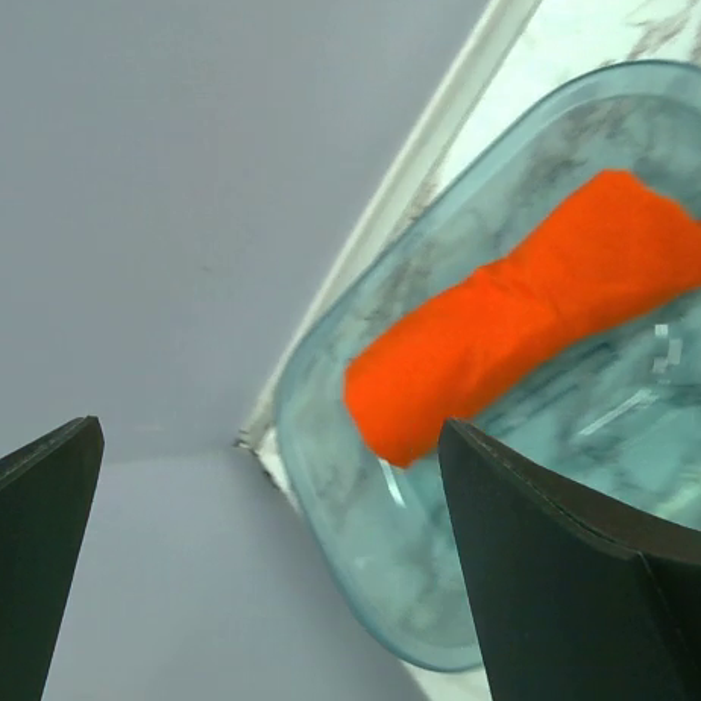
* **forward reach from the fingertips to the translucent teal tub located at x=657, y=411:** 12.3 cm
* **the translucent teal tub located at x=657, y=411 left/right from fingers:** 22.7 cm to the right
